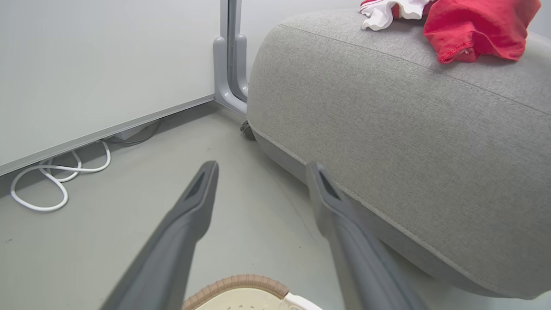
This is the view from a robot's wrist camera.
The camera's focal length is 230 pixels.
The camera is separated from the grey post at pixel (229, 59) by 0.705m.
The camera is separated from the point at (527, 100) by 0.232m.
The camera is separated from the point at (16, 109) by 0.380m.
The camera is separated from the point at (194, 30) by 0.566m.
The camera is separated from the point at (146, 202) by 0.482m.
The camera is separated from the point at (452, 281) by 0.352m.
